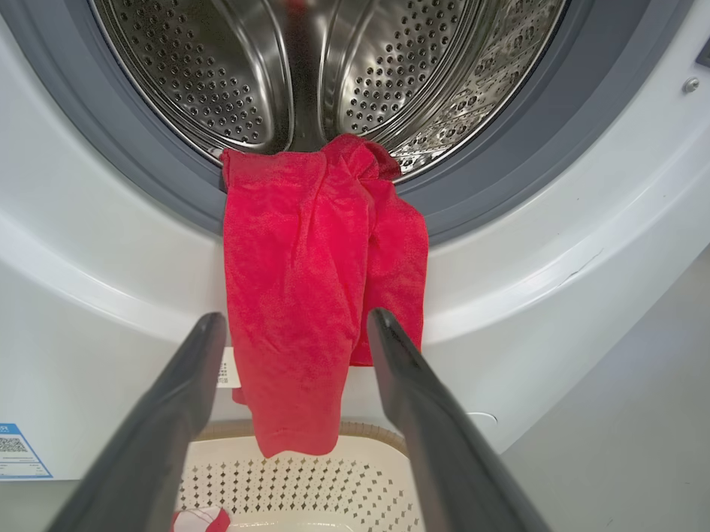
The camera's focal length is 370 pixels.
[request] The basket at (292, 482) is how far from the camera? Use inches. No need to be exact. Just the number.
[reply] 13
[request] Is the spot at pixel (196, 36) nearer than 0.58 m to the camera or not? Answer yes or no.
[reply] yes
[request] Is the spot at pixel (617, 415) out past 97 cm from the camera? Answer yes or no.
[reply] no
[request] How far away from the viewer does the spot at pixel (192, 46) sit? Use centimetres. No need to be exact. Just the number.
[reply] 41
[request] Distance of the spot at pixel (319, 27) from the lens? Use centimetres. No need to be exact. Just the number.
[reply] 43
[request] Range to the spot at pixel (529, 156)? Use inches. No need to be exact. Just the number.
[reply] 9
